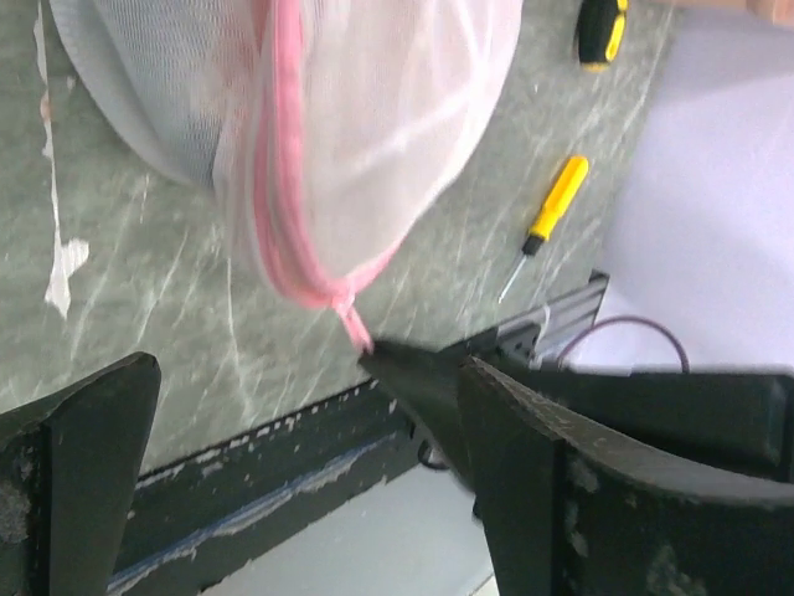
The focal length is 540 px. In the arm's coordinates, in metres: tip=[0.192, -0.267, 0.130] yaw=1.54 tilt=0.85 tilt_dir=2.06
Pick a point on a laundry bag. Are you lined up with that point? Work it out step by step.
Laundry bag: at (308, 106)
Going straight down, the gripper lands at: (116, 243)
Offset right in the image ≈ 0.018 m
Offset up in the image ≈ 0.065 m
Image right, in the arm's axes = (cos(yaw), sin(yaw)) = (cos(1.54), sin(1.54)) = (0.031, 1.000)
Image up, in the arm's axes = (-sin(yaw), cos(yaw)) = (-1.000, 0.031)
Move = offset right × image right + offset up × image up = 0.018 × (0.031, 1.000) + 0.065 × (-1.000, 0.031) = (-0.064, 0.020) m
Goal = tip + move = (0.192, -0.267) + (-0.064, 0.020) = (0.128, -0.247) m
Length of the move = √((-0.064)² + 0.020²) = 0.067 m
Lined up (within 0.02 m)? 0.067 ≥ 0.02, so no
